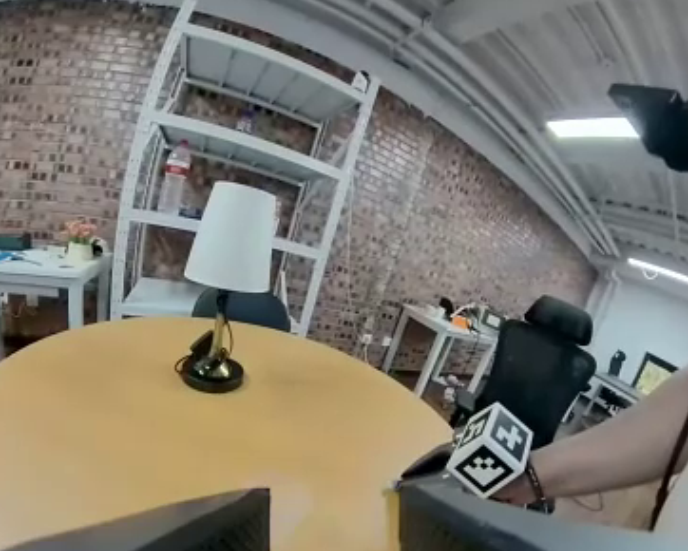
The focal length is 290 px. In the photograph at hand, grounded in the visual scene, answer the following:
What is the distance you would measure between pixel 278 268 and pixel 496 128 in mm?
2451

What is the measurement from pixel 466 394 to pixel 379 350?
166.4 cm

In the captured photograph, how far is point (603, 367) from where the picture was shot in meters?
4.316

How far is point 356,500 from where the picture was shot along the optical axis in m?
0.324

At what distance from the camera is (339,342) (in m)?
2.585

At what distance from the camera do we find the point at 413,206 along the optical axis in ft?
8.759

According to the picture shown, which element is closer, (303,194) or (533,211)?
(303,194)

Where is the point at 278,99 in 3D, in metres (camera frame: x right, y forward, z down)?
(-0.407, 1.801, -1.151)

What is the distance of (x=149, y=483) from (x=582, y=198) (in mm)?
4604

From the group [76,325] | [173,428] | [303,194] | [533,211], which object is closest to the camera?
[173,428]

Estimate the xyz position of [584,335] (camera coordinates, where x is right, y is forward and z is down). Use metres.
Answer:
(1.207, 1.179, 0.228)

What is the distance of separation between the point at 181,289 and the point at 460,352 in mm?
3093

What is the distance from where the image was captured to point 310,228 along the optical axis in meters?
2.256

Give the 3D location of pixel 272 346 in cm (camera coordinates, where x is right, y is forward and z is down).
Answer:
(-21.2, 81.4, 20.5)

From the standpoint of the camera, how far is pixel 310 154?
6.914 feet

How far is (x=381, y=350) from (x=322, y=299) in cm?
88.6

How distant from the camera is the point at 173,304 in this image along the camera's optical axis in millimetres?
1356

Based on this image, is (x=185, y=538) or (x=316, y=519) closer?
(x=185, y=538)

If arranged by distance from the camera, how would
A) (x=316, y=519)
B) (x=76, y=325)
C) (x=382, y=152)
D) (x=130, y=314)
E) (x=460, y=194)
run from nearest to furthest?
(x=316, y=519) < (x=76, y=325) < (x=130, y=314) < (x=382, y=152) < (x=460, y=194)

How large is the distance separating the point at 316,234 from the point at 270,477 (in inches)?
80.70

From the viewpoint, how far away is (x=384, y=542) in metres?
0.261

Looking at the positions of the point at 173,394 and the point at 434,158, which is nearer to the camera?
the point at 173,394

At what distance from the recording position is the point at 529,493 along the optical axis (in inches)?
9.72
